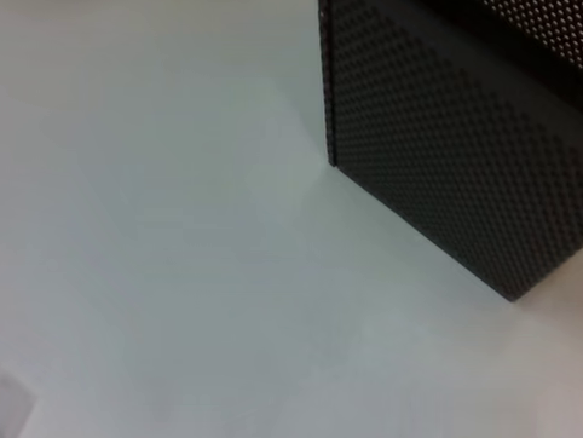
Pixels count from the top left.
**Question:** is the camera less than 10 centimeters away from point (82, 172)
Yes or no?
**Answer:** No

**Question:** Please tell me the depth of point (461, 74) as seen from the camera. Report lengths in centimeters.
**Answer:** Estimated at 13.0 centimeters.

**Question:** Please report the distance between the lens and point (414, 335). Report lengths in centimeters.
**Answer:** Around 21.4 centimeters.

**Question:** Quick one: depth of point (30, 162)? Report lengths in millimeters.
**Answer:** The depth is 240 millimeters.

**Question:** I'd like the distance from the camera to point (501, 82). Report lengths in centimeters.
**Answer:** It's 12.4 centimeters away.

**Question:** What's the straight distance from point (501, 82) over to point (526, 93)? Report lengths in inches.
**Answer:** 0.2 inches or so.

